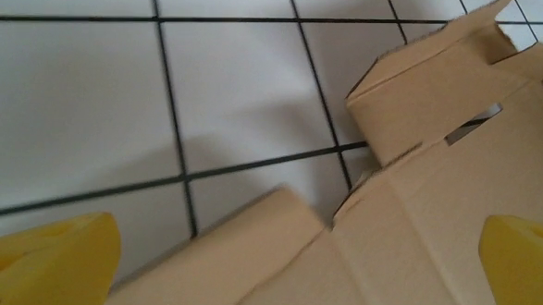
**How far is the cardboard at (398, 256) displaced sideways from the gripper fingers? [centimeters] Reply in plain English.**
To line the gripper up with the cardboard at (398, 256), it needs to move 6.2 cm to the right.

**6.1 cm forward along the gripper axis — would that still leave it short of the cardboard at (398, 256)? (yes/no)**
yes

